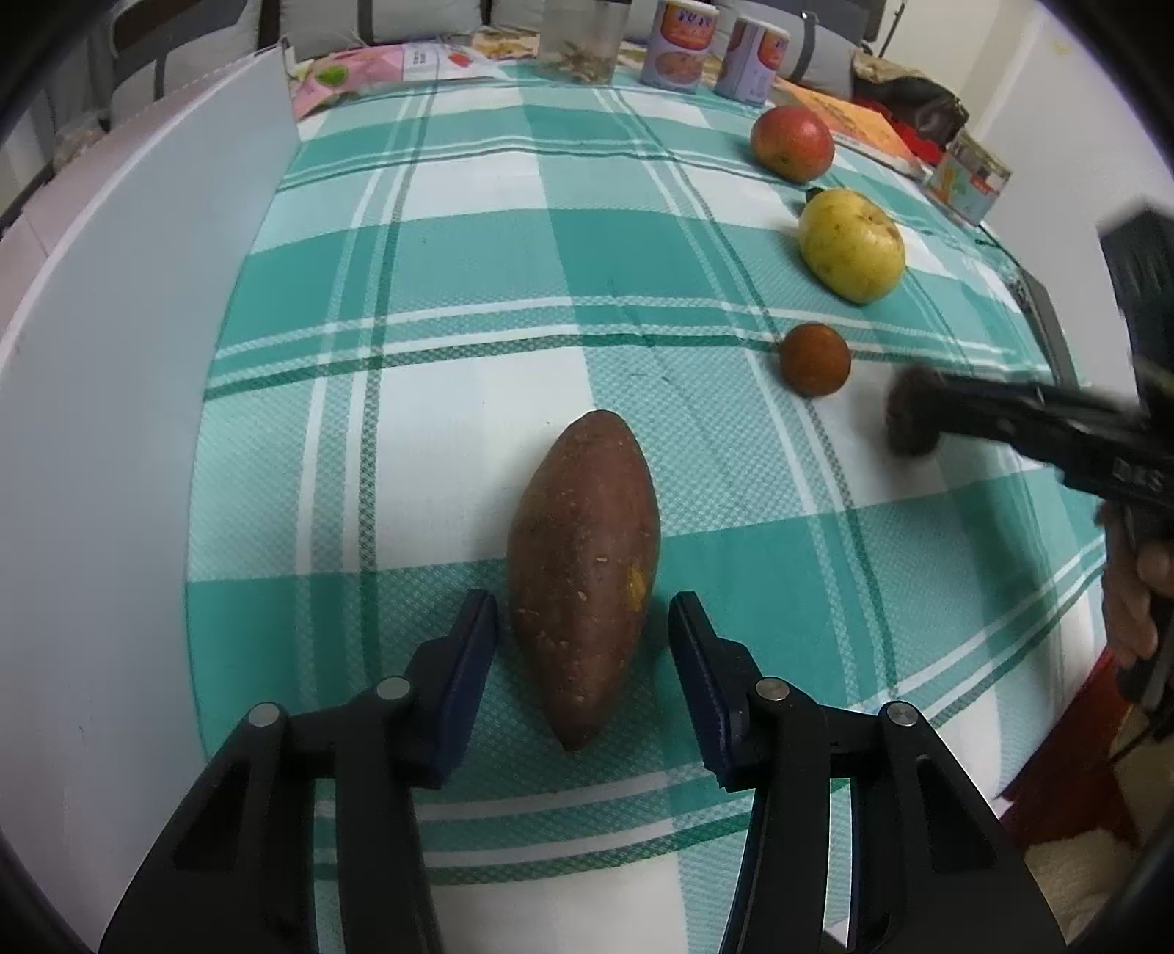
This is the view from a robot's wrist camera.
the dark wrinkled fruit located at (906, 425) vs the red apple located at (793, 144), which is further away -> red apple
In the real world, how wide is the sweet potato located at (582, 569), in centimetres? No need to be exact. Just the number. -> 4
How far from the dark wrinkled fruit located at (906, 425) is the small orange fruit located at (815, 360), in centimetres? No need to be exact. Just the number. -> 5
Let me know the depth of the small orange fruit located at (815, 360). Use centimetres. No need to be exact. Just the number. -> 16
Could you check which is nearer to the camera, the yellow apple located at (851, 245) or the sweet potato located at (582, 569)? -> sweet potato
